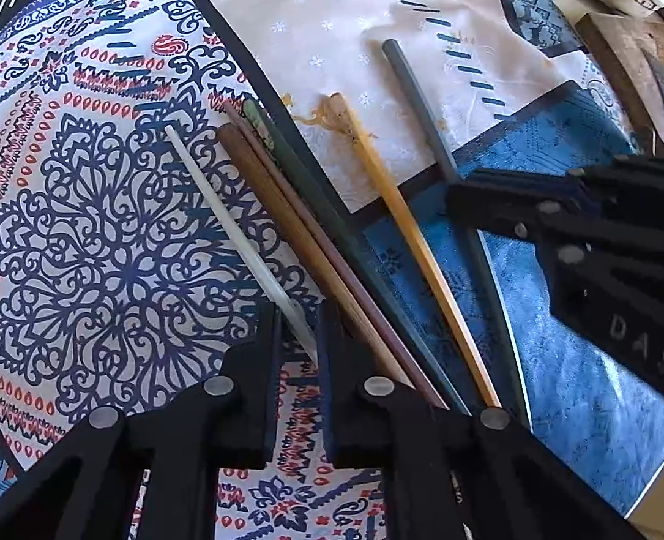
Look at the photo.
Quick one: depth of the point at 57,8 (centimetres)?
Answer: Roughly 12 centimetres.
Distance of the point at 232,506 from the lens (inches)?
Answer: Its depth is about 5 inches.
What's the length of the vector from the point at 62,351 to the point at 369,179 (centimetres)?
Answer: Somewhere around 13 centimetres.
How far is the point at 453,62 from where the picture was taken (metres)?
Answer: 0.16 metres or so.
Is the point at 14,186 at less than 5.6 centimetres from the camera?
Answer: nope
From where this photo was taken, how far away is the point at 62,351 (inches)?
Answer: Somewhere near 4 inches.
